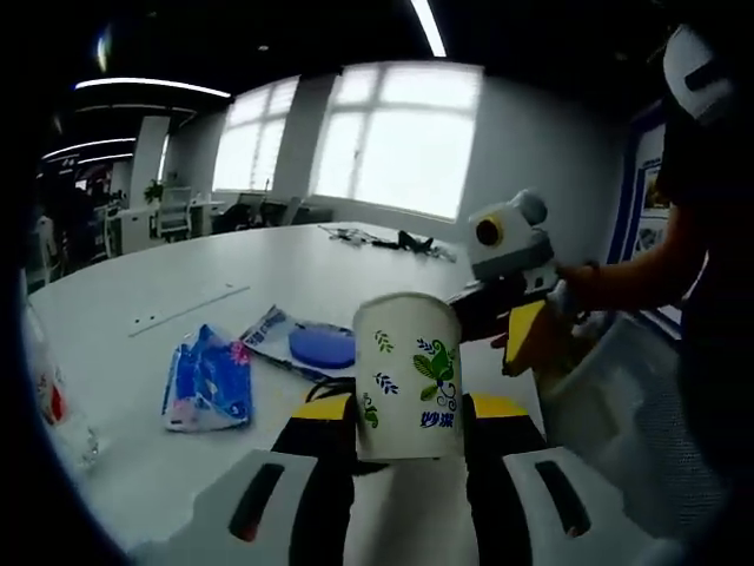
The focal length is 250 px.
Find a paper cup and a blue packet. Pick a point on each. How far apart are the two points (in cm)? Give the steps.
Paper cup: pixel (407, 333), depth: about 11.7 cm
Blue packet: pixel (207, 388), depth: about 17.4 cm
Gap across the image: about 20.5 cm
Depth gap = 17.4 - 11.7 = 5.7 cm
Distance = sqrt(gap across the image^2 + depth gap^2) = sqrt(20.5^2 + 5.7^2) = 21.3 cm
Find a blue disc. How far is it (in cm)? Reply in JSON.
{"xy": [323, 348], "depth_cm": 31.3}
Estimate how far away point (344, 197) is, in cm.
258.7
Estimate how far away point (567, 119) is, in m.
1.604
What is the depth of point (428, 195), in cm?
229.6
